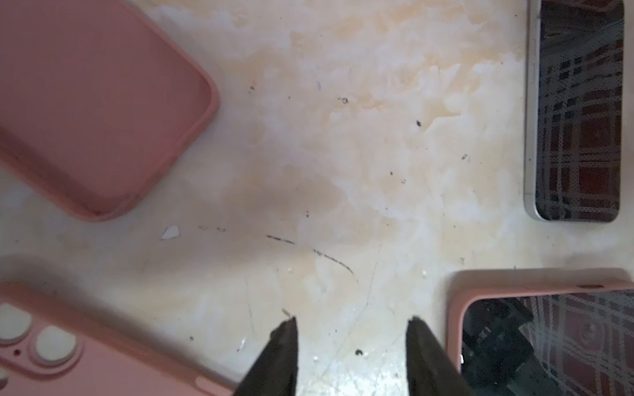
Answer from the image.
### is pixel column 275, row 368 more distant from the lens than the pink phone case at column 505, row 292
No.

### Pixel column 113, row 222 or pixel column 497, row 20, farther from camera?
Pixel column 497, row 20.

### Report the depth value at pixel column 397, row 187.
15.8 cm.

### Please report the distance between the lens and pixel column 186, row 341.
14.6 cm.

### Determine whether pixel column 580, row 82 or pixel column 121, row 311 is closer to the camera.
Pixel column 121, row 311.

